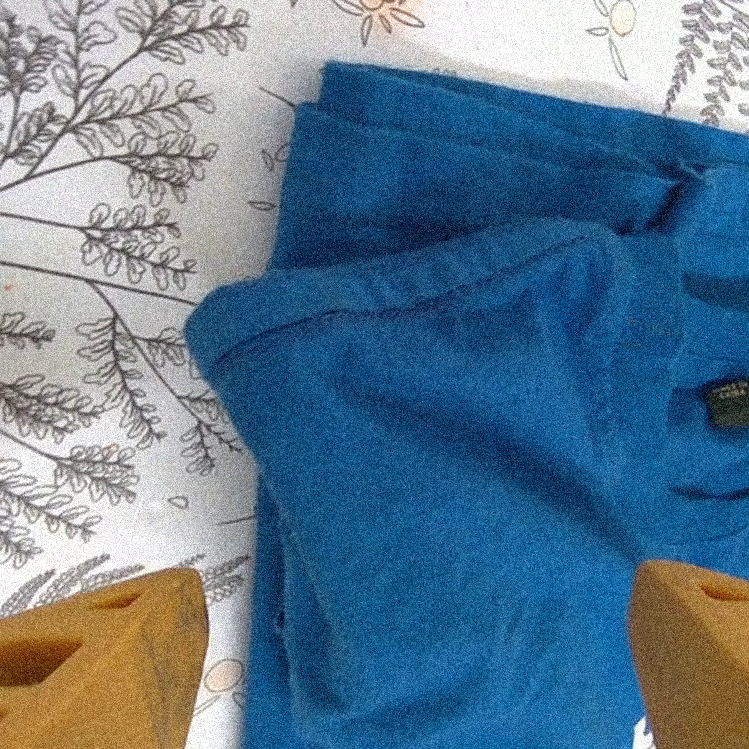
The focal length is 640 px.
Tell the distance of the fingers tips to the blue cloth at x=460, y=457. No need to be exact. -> Around 0.03 m, I'd say.
